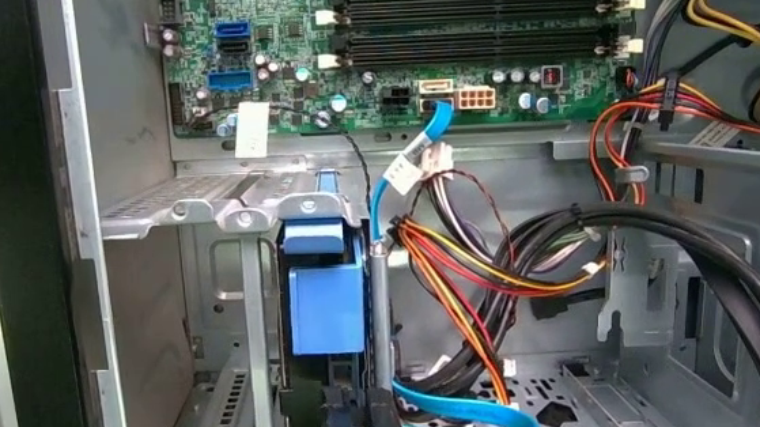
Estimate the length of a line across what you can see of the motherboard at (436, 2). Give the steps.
Physical span ≈ 23.6 cm
Edges: (159, 2), (641, 2)
Apparent span = 641 - 159 = 482 px
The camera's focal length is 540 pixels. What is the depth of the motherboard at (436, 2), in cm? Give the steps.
Distance = focal length * physical span / apparent span = 540 * 23.6 / 482 = 26.4 cm
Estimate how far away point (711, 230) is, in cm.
22.4
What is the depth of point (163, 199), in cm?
20.0
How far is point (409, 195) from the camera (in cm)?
30.1
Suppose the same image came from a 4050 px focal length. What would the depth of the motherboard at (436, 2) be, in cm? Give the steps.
Distance = focal length * physical span / apparent span = 4050 * 23.6 / 482 = 198.3 cm
